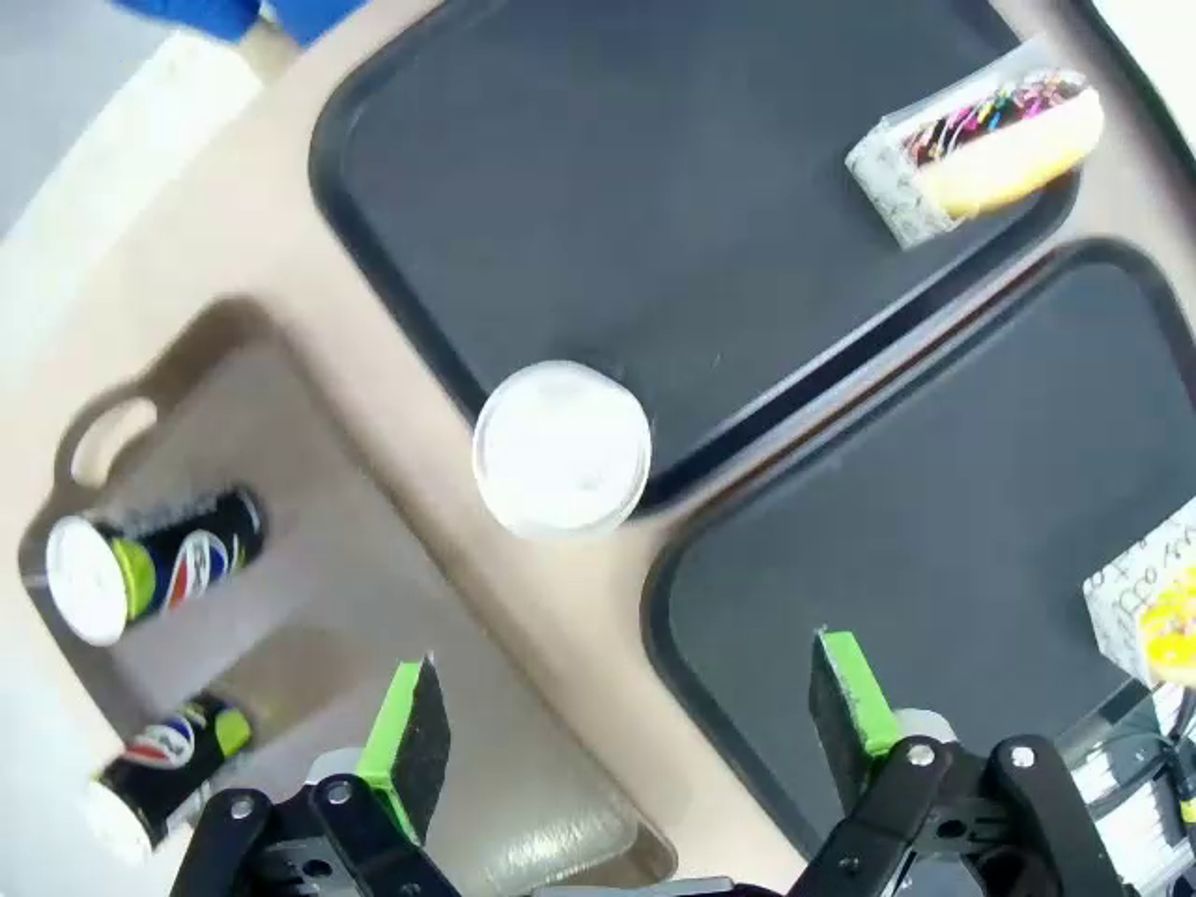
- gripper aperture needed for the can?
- 51 mm
